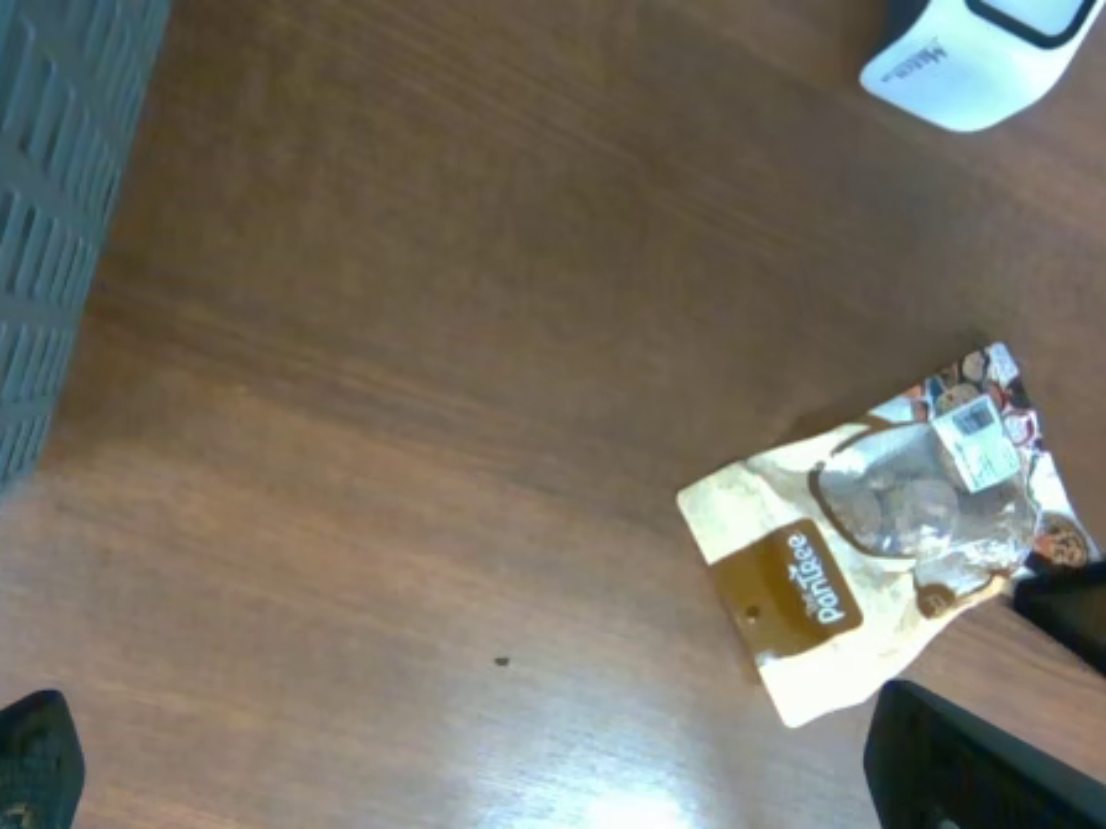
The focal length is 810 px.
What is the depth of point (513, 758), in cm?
45.9
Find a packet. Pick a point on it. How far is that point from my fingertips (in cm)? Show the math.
Where the fingertips would meet: pixel (474, 732), depth ≈ 9.5 cm
Packet: pixel (869, 528), depth ≈ 49.0 cm
Forward = object depth − fingertip depth = 49.0 − 9.5 = 39.5 cm
Right of the fingertips ≈ 23.8 cm
Down from the fingertips ≈ 1.6 cm
Distance = √(forward² + right² + down²) = √(39.5² + 23.8² + 1.6²) = 46.1 cm
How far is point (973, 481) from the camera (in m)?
0.482
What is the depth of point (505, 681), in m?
0.455
